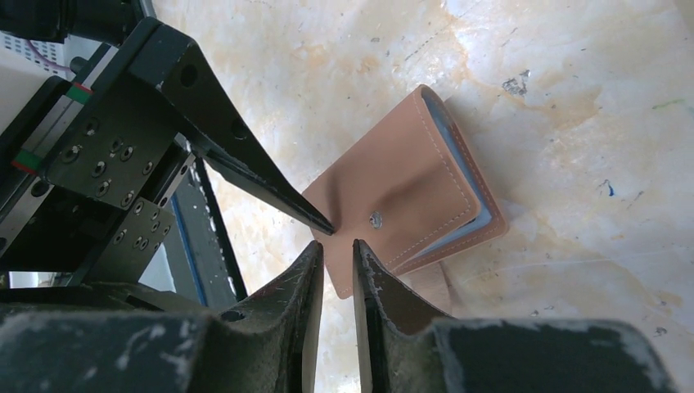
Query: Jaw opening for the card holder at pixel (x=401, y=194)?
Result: 8.2cm, roughly.
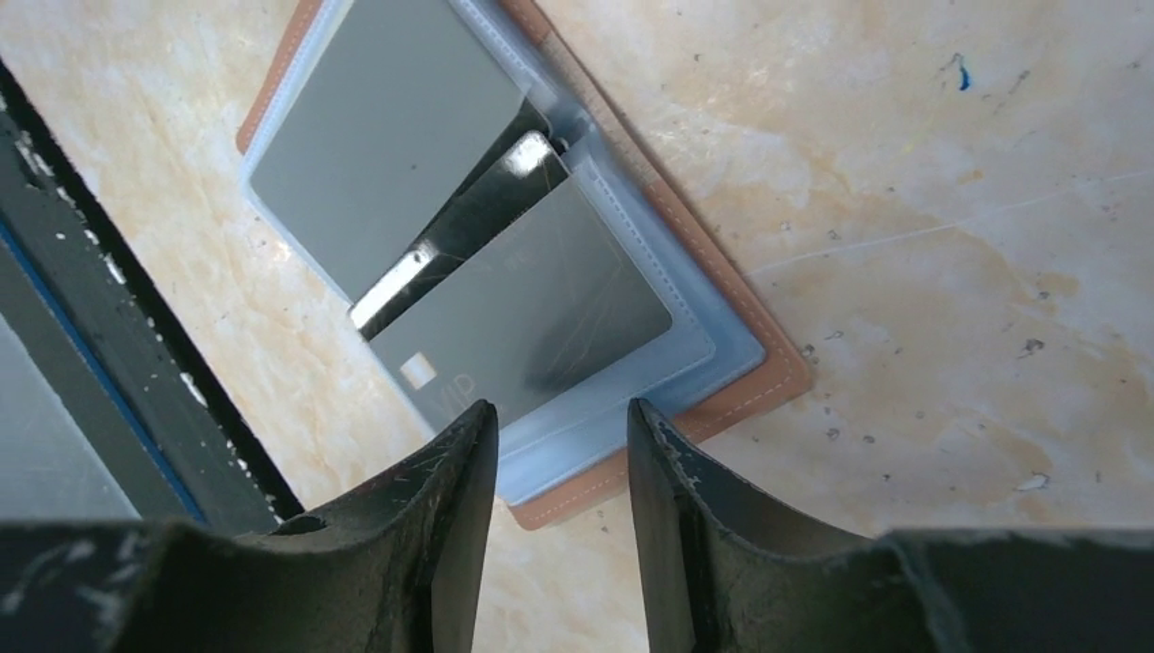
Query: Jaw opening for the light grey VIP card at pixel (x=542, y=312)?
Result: 4.2cm, roughly.
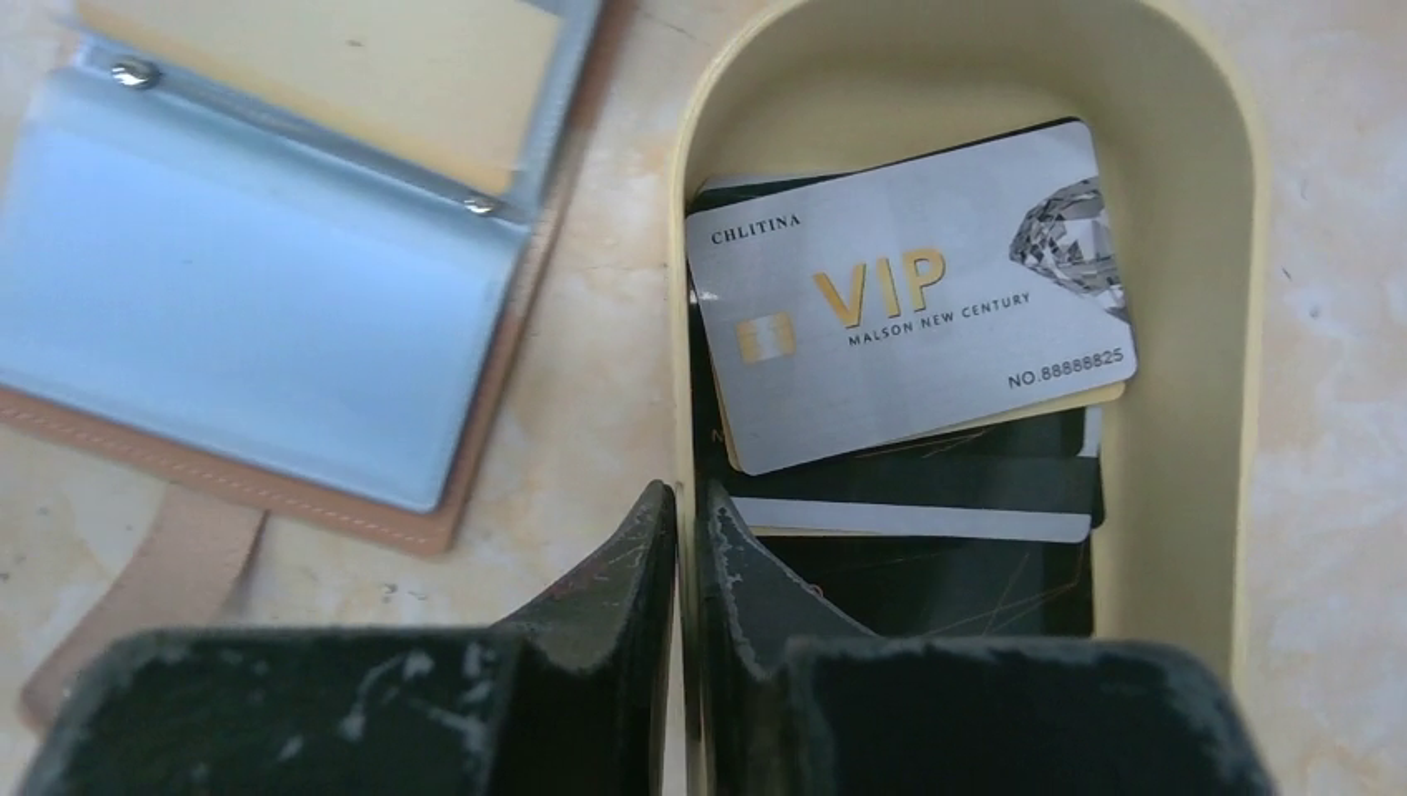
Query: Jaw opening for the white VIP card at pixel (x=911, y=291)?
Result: 5.3cm, roughly.
